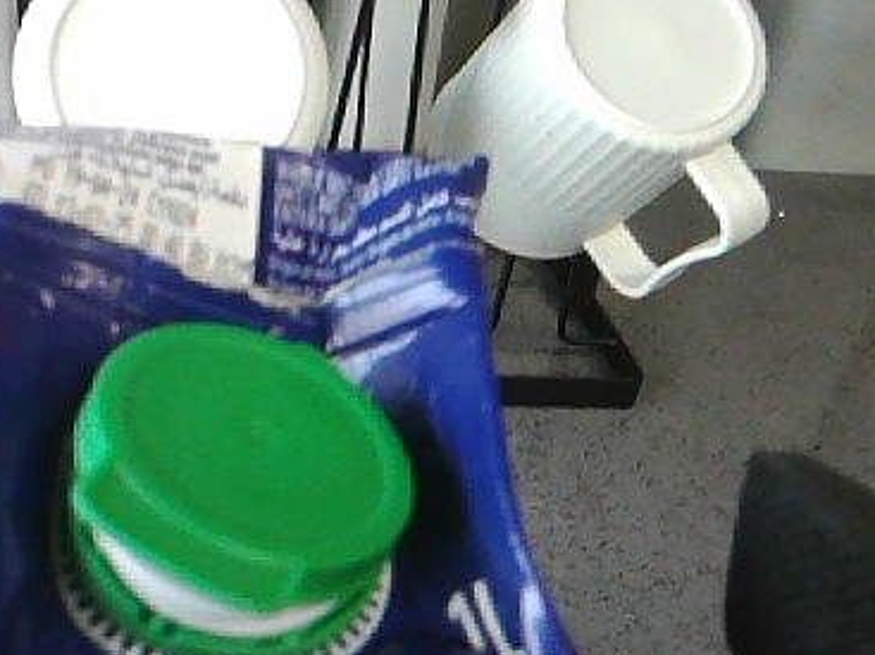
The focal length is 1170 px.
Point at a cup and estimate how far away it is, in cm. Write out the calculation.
Position in the image: (621, 77)
Endpoints: (505, 20), (754, 235)
Span in the image = sqrt((754 - 505)**2 + (235 - 20)**2) = 329 px
Actual span ~ 9.9 cm
Depth = focal length * actual span / span in the image = 1170 * 9.9 / 329 = 35.2 cm
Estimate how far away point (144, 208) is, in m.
0.130
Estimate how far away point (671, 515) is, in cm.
39.3
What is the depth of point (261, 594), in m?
0.097
